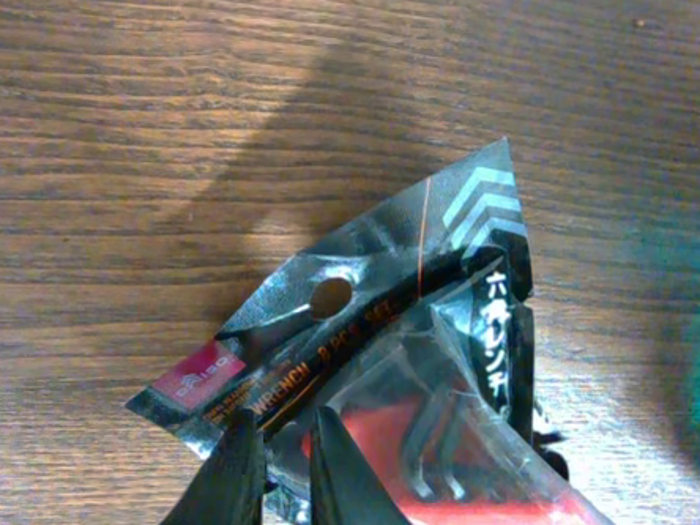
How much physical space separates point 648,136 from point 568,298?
0.047 metres

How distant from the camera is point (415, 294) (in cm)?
11.2

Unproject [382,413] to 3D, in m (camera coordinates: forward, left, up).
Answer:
(0.104, -0.006, -0.030)

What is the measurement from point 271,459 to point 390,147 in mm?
72

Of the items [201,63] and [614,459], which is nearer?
[201,63]

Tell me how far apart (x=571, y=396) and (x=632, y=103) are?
0.076 meters

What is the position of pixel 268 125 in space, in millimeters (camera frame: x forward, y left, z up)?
(109, 18, 30)

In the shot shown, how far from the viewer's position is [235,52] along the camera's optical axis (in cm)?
10.6

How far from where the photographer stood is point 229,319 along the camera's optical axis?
0.346 feet

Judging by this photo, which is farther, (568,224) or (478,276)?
(568,224)

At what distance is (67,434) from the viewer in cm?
10.2

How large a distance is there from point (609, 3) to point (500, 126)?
0.043 m

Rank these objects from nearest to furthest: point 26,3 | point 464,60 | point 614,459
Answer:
point 26,3
point 464,60
point 614,459

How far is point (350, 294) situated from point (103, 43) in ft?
0.238

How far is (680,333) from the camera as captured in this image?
0.483 feet

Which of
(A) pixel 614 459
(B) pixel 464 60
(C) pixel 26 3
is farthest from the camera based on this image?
(A) pixel 614 459

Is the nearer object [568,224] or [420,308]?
[420,308]

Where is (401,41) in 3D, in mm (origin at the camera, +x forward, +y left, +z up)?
(117, -11, 50)

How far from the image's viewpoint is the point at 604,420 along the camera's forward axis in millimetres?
142

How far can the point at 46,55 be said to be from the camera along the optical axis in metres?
0.094

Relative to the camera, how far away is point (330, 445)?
0.254ft

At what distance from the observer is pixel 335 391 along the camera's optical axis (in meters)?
0.107

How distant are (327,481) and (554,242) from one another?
3.56 inches
